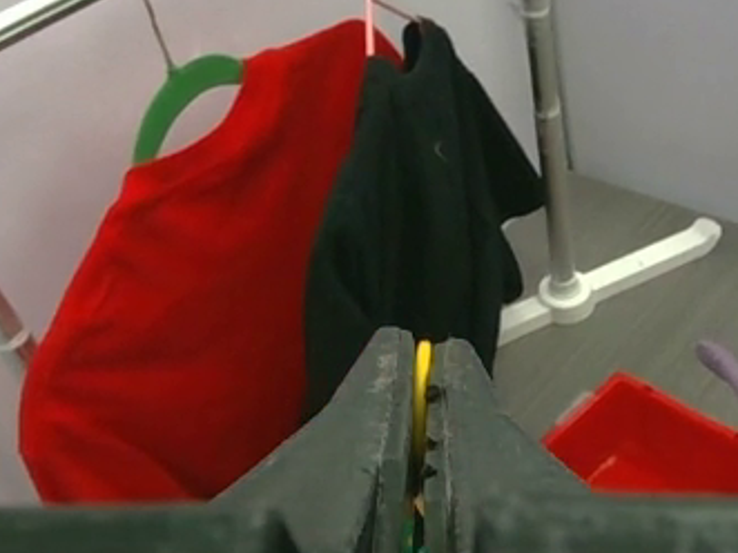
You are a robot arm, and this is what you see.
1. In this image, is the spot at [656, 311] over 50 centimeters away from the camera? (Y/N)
Y
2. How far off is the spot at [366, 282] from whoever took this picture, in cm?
55.5 centimeters
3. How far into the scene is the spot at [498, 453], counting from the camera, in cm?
9.4 centimeters
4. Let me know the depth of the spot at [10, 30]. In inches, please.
19.8 inches
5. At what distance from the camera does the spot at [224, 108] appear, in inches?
24.6 inches
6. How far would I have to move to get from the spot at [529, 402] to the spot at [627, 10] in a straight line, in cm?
44.2 centimeters
